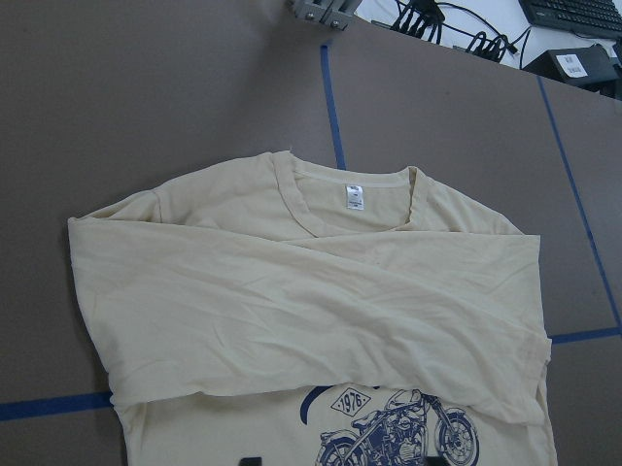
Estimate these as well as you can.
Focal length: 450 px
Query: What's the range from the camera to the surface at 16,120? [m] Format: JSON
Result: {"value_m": 0.331}
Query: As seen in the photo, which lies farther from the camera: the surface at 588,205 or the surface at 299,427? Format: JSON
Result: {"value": "surface at 588,205"}
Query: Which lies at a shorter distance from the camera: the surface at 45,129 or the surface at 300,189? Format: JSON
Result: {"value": "surface at 45,129"}
